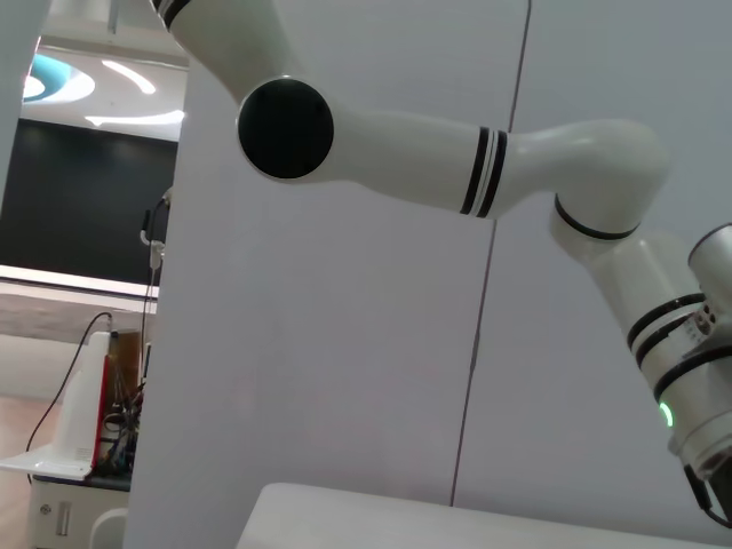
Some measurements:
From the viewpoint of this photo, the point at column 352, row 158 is 42 cm away.
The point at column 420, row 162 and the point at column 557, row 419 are 47 cm apart.
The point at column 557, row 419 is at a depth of 79 cm.
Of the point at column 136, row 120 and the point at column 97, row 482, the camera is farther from the point at column 136, row 120.
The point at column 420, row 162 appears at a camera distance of 42 cm.
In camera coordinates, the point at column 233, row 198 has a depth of 79 cm.
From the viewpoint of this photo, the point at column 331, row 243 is 79 cm away.
